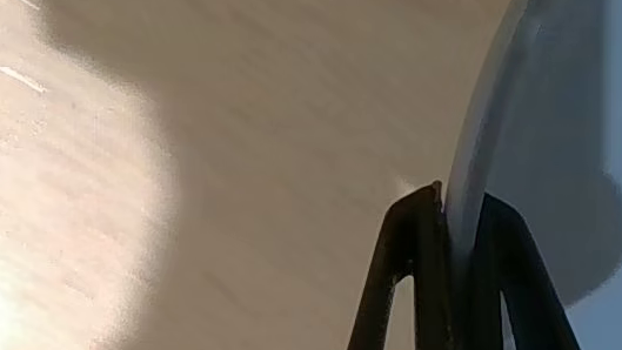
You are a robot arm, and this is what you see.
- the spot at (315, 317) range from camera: 10 inches
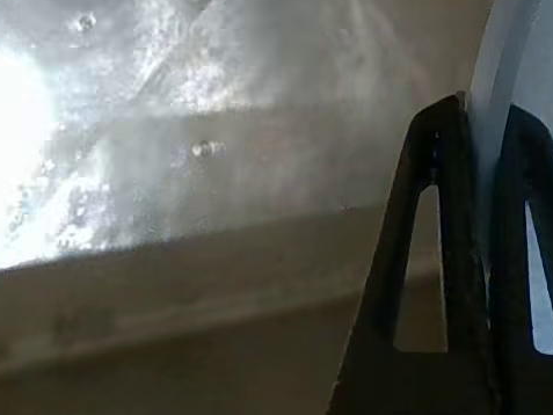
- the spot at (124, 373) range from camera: 16 inches
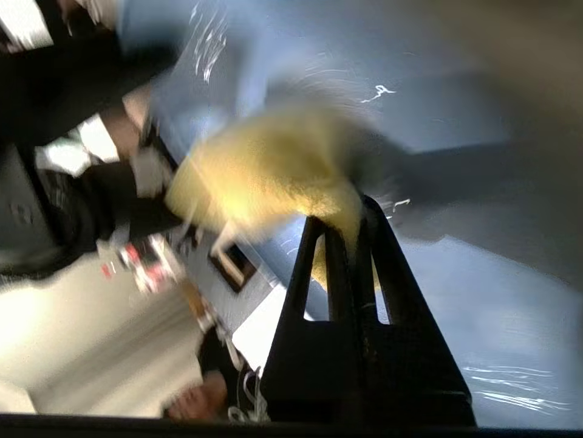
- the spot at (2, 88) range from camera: 5 inches
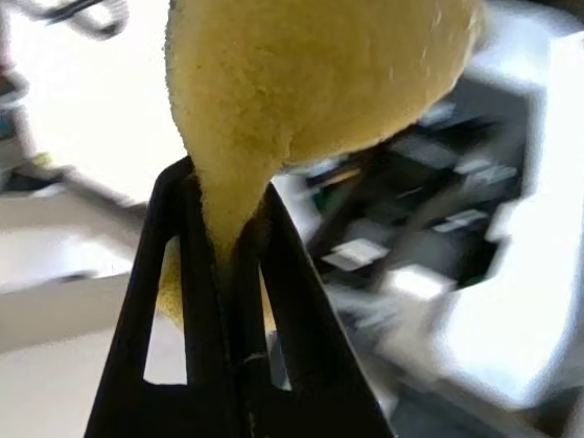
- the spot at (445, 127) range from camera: 38 inches
